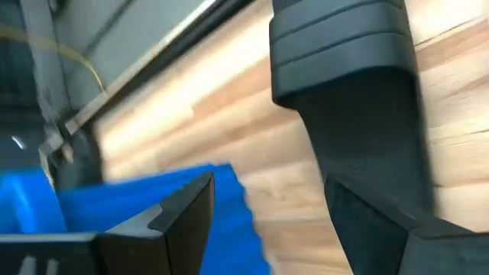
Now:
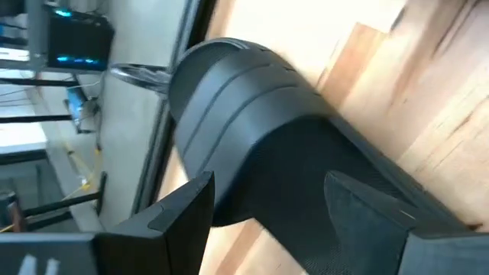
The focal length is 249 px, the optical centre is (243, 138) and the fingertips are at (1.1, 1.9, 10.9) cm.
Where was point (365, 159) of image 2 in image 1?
[416, 118]
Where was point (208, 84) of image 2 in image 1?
out of view
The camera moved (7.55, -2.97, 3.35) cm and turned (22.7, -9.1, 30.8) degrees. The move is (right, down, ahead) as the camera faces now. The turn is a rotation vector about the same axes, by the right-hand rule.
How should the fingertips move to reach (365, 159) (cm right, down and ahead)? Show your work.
Match in image 1: (416, 118)
Lens distortion: small
With the camera's turn undone = (416, 118) rotated by (-22.7, 9.1, -30.8) degrees = (461, 110)
Shift in x = 461 − 365 = 96 px
Pixels from centre = 461 − 243 = 218 px
Depth = (focal length × move right − pixels from centre × move ahead) ÷ shift = (249 × 7.55 − 218 × 3.35) ÷ 96 = (1879.95 − 730.3) ÷ 96 = 1149.65 ÷ 96 = 12.0 cm
Right of the camera = (x − centre x) × depth ÷ focal length = (365 − 243) × 12.0 ÷ 249 = 5.9 cm
Down from the camera = (y − centre y) × depth ÷ focal length = (159 − 138) × 12.0 ÷ 249 = 1.0 cm
From the fingertips = (right, down, depth) − fingertips = (5.9, 1.0, 12.0) − (1.1, 1.9, 10.9) = (4.8, -0.9, 1.1) cm
Is that point where the fingertips would close? maybe
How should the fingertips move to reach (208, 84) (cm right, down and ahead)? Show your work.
Match in image 1: out of view, so can't triangulate
Estimated depth ≈ 14.2 cm
Right of the camera = (x − centre x) × depth ÷ focal length = (208 − 243) × 14.2 ÷ 249 = -2.0 cm
Down from the camera = (y − centre y) × depth ÷ focal length = (84 − 138) × 14.2 ÷ 249 = -3.1 cm
From the fingertips = (right, down, depth) − fingertips = (-2.0, -3.1, 14.2) − (1.1, 1.9, 10.9) = (-3.1, -5.0, 3.3) cm
Is that point where the fingertips would close? no
